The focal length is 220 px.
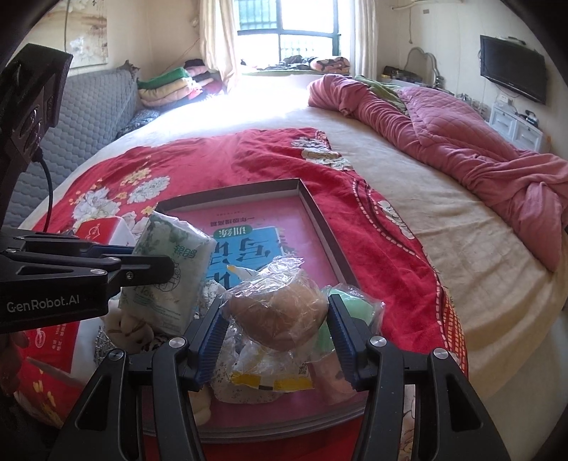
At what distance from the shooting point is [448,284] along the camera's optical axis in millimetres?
205

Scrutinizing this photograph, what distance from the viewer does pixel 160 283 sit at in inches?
4.94

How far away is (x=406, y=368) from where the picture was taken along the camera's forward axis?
0.203ft

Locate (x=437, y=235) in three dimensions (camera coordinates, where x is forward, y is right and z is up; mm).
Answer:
(264, 234, 11)

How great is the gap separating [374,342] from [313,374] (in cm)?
8.4

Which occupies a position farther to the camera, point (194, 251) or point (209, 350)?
point (194, 251)

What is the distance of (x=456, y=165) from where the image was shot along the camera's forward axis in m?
0.371

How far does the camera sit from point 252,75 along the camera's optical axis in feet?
7.048

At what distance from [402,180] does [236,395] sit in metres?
0.446

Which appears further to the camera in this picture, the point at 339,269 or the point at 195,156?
the point at 195,156

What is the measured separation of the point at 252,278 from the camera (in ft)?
0.383

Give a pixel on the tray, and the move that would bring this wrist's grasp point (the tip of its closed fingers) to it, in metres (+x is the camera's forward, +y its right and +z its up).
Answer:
[315,209], offset (0.140, 0.044, 0.078)

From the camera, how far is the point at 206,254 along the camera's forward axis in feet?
0.468

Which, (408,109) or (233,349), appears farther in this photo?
(408,109)

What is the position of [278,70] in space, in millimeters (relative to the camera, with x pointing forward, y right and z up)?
(2169, -16, 2202)

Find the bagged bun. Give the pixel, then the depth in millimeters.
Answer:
(280, 308), 99 millimeters

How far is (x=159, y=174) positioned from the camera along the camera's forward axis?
456mm

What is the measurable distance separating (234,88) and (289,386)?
271.9 centimetres

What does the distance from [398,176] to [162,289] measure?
0.458 meters
